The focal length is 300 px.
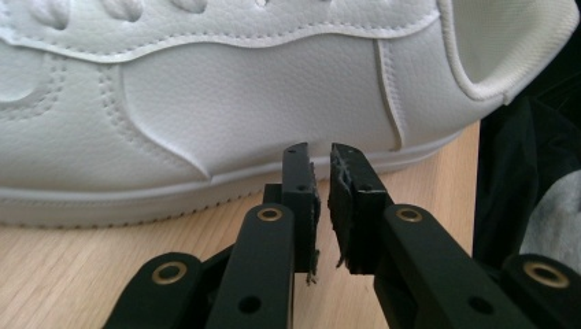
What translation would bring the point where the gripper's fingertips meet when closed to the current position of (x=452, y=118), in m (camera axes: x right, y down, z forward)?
(0.052, -0.024, 0.001)

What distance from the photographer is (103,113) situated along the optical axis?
78 mm

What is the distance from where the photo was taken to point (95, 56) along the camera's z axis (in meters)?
0.072

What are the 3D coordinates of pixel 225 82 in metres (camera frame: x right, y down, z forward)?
(-0.018, -0.023, 0.083)

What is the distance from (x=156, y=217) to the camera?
0.389 ft

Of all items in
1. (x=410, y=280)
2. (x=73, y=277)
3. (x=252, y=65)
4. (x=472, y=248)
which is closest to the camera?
(x=410, y=280)

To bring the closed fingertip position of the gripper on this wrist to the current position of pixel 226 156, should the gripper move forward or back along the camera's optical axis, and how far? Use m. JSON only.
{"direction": "back", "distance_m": 0.022}

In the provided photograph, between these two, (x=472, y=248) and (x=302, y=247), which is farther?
(x=472, y=248)

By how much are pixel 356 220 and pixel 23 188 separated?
95mm

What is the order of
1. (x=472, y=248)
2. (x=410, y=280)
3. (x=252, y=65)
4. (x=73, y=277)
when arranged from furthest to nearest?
(x=472, y=248) → (x=73, y=277) → (x=252, y=65) → (x=410, y=280)

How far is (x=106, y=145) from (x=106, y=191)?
1.9 cm

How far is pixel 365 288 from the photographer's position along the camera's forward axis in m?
0.144

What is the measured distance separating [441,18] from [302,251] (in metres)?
0.077

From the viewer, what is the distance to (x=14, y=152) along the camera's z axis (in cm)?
7.6

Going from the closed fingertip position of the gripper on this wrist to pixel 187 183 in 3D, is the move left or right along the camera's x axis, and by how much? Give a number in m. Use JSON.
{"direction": "left", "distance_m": 0.046}

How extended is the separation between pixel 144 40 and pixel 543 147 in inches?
11.61

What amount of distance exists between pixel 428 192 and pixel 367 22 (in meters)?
0.135

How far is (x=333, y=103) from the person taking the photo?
0.095 meters

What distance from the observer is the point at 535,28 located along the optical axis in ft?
0.368

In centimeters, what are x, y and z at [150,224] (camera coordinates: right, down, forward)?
(-5.7, 2.5, 12.1)

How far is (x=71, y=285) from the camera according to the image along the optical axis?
10.5 cm

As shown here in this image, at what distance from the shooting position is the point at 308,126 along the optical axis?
0.089 meters

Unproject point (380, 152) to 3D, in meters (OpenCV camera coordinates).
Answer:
(0.034, -0.004, 0.111)

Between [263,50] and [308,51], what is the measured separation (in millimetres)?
12

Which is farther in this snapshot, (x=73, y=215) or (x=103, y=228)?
(x=103, y=228)

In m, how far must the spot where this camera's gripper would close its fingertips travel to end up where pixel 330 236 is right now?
0.044

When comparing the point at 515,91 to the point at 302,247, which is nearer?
the point at 302,247
